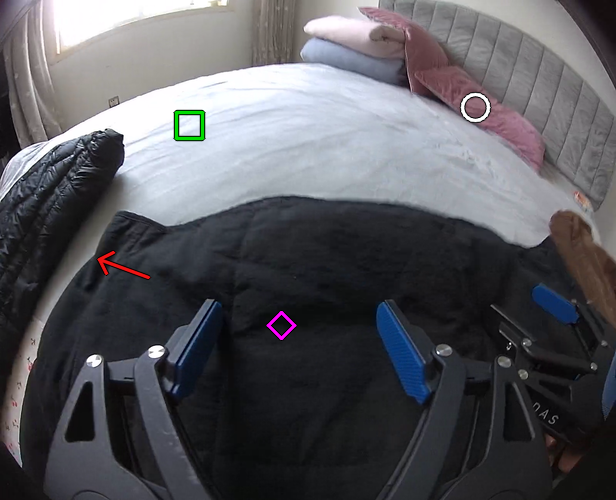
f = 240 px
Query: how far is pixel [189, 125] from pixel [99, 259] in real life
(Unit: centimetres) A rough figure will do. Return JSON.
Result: {"value_cm": 37}
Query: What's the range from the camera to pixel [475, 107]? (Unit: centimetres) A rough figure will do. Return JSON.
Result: {"value_cm": 66}
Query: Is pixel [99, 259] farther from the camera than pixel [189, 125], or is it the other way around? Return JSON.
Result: {"value": "pixel [189, 125]"}
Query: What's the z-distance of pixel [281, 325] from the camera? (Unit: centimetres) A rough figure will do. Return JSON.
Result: {"value_cm": 15}
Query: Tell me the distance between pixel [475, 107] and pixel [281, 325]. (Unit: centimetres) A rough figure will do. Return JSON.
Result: {"value_cm": 110}
